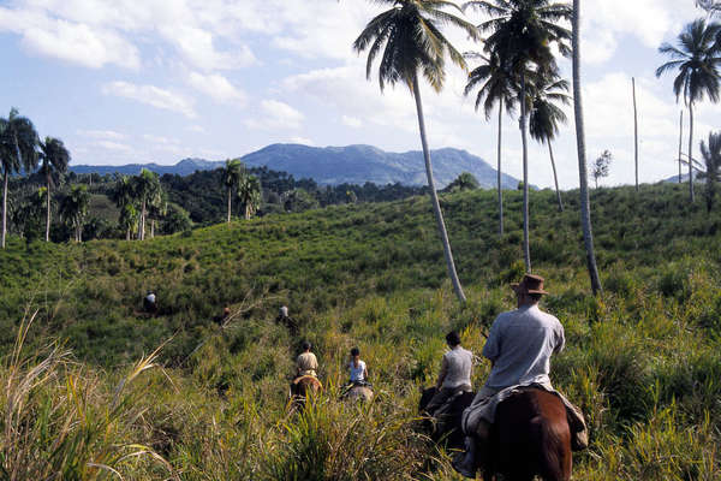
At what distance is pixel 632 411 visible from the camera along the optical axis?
203 inches

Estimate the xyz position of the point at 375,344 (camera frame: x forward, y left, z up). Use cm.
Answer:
(1095, -41, -284)

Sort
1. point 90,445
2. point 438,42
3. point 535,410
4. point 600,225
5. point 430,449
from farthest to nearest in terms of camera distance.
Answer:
point 600,225 → point 438,42 → point 430,449 → point 535,410 → point 90,445

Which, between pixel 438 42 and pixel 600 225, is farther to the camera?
pixel 600 225

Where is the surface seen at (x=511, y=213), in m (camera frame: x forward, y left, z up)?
(33.69, -12.67, 2.27)

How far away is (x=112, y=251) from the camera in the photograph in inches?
1326

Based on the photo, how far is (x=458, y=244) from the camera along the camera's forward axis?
90.4 feet

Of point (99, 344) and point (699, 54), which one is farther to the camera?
point (699, 54)

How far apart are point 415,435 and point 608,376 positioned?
3.19m

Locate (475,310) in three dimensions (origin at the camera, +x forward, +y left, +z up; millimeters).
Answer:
(12711, -3638, -2228)

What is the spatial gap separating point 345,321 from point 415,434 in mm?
11554

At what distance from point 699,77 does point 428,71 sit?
1107 inches

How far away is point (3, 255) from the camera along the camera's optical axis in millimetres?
32594

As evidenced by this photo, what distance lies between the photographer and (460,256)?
2509 centimetres

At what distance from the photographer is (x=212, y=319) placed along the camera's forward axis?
20.1 metres

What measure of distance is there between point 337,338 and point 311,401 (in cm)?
853

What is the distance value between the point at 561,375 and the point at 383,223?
106ft

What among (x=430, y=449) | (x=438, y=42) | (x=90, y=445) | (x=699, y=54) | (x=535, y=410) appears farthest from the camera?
(x=699, y=54)

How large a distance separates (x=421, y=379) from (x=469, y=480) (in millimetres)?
3962

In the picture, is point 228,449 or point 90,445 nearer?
point 90,445

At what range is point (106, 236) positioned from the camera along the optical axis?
71562 millimetres

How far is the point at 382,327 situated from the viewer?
13.7 m

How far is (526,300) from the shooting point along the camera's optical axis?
13.1ft
